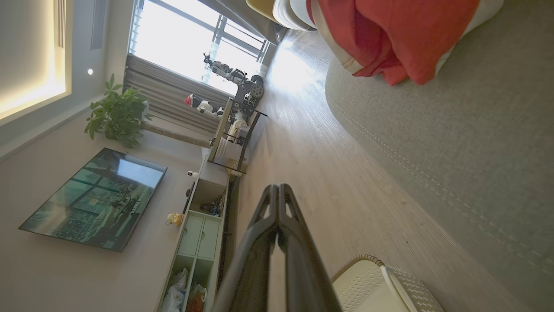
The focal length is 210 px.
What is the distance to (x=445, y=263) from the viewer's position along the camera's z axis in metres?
0.422

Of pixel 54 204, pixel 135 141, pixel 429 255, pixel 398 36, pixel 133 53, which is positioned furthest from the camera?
pixel 133 53

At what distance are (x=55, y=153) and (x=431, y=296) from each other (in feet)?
10.671

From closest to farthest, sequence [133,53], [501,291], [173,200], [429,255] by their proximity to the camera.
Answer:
[501,291] → [429,255] → [173,200] → [133,53]

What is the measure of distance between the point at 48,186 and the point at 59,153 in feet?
1.696

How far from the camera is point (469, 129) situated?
19.0cm

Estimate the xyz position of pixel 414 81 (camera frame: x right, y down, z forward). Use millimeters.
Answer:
(154, -83, 238)

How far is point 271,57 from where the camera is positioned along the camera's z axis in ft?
11.434

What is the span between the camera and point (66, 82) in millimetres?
2637

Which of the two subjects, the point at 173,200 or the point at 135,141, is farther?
the point at 135,141

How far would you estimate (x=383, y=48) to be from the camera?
0.262 metres

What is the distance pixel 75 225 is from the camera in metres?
1.698

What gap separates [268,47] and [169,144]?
2119mm

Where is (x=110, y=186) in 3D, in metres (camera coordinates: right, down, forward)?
(-1.651, 0.312, 2.112)

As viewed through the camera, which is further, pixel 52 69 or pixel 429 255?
pixel 52 69

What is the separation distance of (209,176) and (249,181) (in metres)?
0.487

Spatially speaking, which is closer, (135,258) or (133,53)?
(135,258)

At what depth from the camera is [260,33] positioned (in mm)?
3022

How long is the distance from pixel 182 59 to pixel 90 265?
307.0cm

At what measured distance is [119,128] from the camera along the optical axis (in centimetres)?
272.1

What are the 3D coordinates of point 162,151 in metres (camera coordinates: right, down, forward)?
(-1.534, -0.045, 2.899)

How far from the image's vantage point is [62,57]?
2498 mm

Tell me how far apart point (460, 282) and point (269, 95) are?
253.3 centimetres
